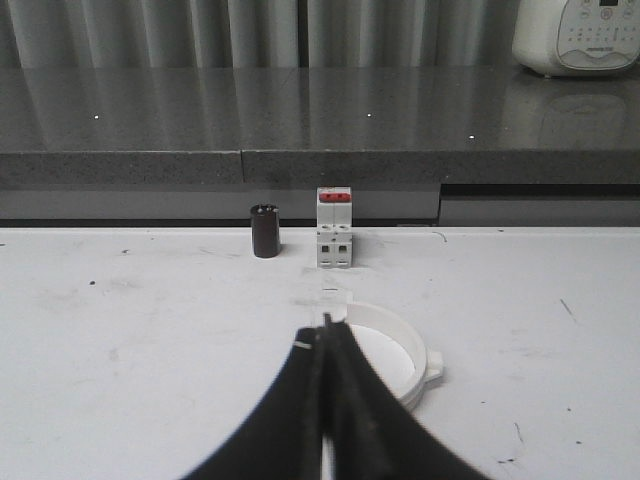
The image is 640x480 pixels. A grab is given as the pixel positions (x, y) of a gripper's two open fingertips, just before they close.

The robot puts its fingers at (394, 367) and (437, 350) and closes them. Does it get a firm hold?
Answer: Yes

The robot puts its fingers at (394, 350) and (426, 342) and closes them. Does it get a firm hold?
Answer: Yes

